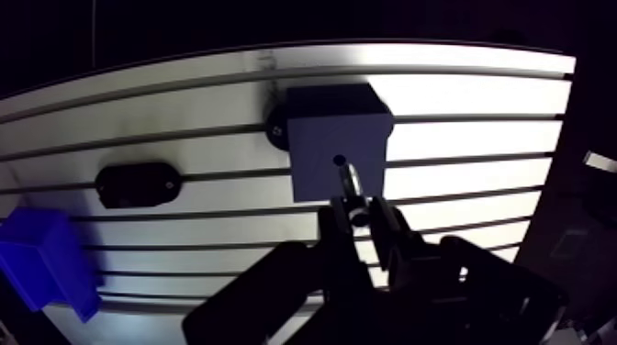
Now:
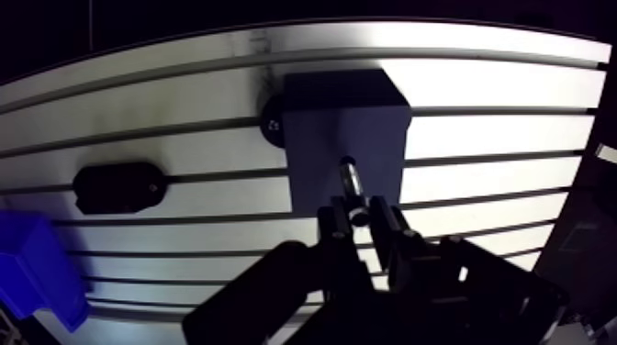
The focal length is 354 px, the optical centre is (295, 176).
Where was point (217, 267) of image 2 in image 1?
[223, 259]
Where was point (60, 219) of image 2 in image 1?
[78, 216]
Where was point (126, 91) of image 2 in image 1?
[149, 100]
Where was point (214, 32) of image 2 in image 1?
[228, 51]
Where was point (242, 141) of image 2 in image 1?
[250, 145]
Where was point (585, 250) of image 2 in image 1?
[576, 254]
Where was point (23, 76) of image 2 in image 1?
[51, 84]
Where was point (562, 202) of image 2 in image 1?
[536, 200]
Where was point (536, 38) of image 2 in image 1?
[506, 53]
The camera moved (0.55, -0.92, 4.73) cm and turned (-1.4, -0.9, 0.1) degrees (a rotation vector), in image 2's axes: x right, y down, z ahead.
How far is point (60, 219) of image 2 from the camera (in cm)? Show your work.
Same point in image 1: (78, 216)
Lens distortion: too large to triangulate
Depth ≈ 34.3 cm
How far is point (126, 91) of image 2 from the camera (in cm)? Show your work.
Same point in image 1: (149, 100)
Lens distortion: too large to triangulate
Depth ≈ 25.8 cm
